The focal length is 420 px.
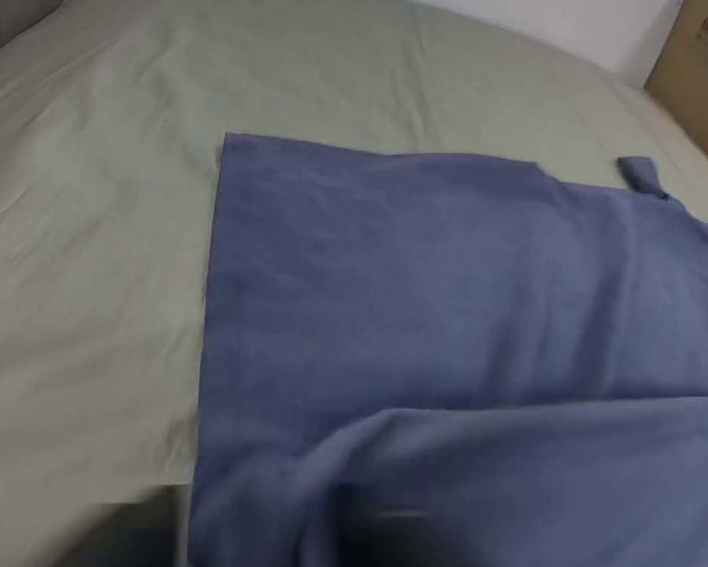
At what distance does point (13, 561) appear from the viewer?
11.1 centimetres

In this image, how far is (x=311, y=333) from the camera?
224 mm

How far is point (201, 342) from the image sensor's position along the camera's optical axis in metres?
0.204

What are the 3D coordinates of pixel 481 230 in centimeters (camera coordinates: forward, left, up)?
(32.0, -9.9, 4.1)

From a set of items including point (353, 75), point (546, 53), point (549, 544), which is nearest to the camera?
point (549, 544)

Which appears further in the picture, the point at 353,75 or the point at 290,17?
the point at 290,17

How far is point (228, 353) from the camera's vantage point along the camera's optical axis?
0.204m

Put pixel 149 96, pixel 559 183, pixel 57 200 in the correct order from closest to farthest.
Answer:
pixel 57 200
pixel 149 96
pixel 559 183

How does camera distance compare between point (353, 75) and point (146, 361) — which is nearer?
point (146, 361)

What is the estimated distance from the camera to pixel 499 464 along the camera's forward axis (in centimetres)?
18.3

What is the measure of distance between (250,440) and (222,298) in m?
0.082

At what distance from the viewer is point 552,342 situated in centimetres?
26.9

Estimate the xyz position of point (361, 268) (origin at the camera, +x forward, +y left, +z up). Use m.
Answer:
(0.263, -0.005, 0.009)

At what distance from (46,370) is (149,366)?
0.055 m

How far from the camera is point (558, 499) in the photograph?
7.23 inches

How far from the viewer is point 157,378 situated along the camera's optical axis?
0.186m

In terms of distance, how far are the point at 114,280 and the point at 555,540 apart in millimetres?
274

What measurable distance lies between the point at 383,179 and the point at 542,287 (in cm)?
14.3

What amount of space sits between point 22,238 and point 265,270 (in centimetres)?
16.3

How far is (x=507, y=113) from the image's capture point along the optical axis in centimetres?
48.8

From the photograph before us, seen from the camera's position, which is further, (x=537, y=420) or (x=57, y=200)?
(x=57, y=200)

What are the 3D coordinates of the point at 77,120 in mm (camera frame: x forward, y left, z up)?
(304, 235, 151)

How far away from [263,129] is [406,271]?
17.4cm
